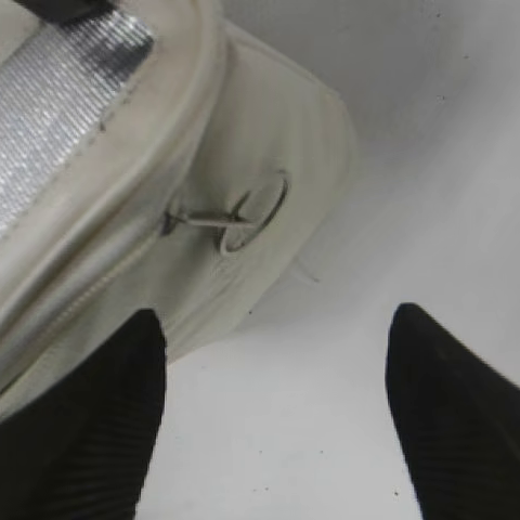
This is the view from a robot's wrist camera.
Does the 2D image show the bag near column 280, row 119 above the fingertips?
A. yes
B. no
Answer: A.
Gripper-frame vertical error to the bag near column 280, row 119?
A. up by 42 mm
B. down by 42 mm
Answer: A.
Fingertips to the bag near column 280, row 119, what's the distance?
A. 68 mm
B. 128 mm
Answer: A.
